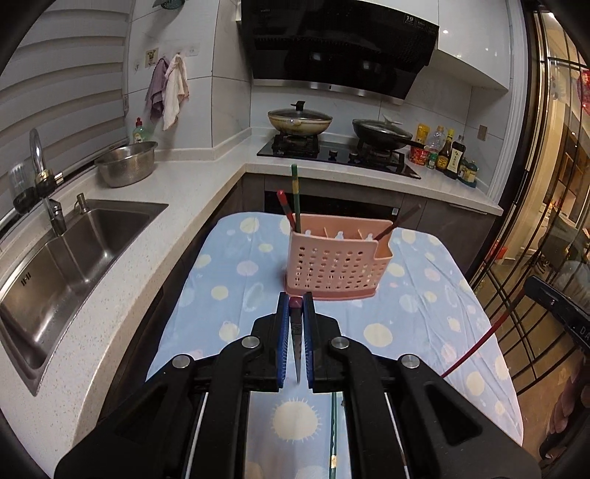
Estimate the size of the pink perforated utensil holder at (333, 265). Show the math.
True size ≈ 15.7 cm
Edges: (336, 300), (342, 216)
Apparent size = sqrt((342 - 336)^2 + (300 - 216)^2) = 84 px
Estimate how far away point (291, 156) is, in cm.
92.4
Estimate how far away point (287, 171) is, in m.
0.854
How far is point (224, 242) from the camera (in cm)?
52.3
